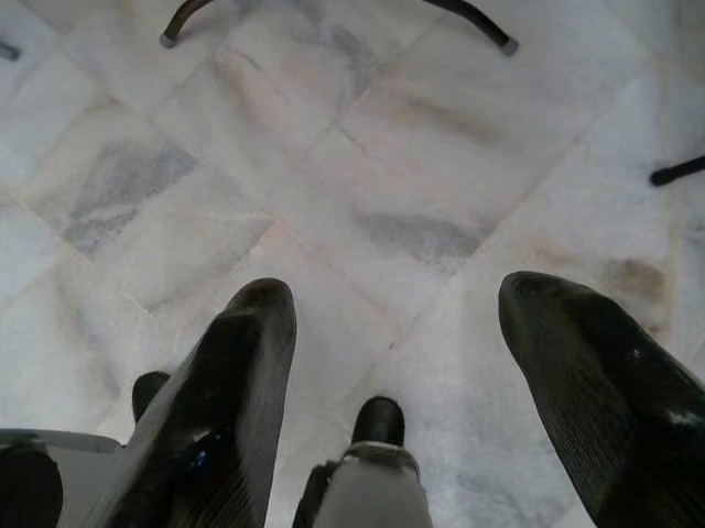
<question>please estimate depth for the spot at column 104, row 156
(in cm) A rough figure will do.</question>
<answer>~77 cm</answer>
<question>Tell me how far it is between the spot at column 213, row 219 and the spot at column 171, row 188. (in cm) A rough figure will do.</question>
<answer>~10 cm</answer>
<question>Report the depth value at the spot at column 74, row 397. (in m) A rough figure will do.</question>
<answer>~0.67 m</answer>
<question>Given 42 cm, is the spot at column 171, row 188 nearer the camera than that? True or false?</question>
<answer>false</answer>
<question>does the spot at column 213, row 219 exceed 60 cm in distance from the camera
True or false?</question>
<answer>true</answer>
